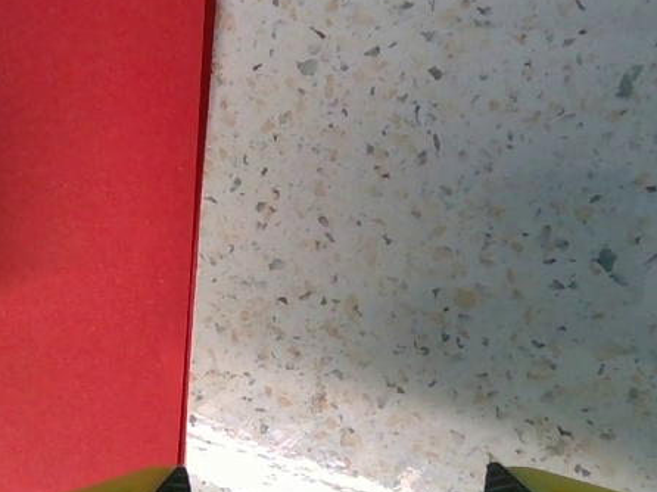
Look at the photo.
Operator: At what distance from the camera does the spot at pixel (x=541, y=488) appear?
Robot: about 7.8cm
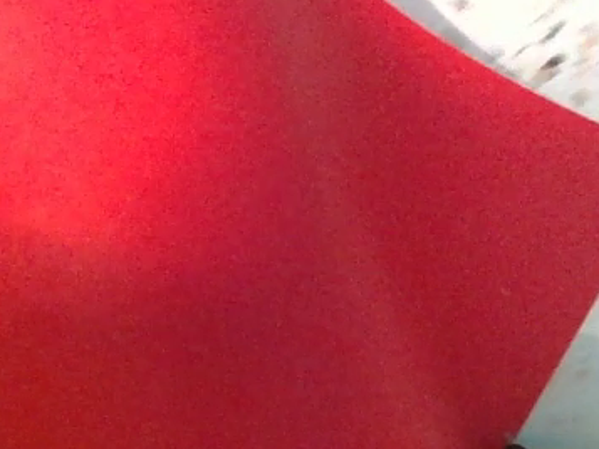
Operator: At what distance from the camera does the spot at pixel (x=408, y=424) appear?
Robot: about 9.3cm
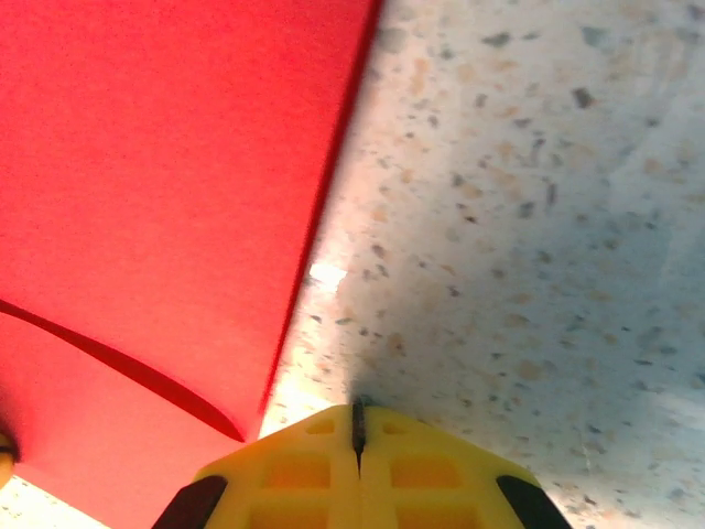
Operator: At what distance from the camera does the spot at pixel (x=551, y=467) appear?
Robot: about 8.4cm
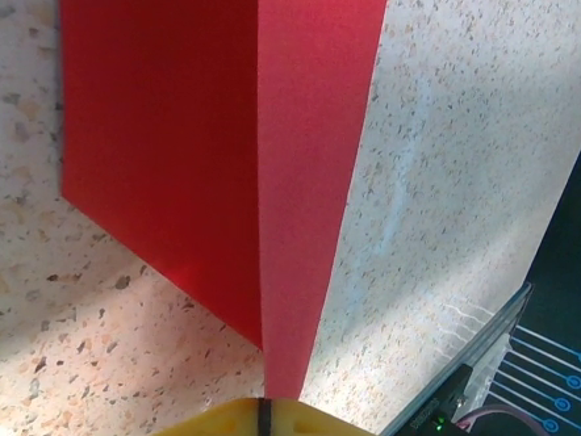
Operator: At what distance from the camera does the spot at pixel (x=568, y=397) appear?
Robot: about 65.3cm
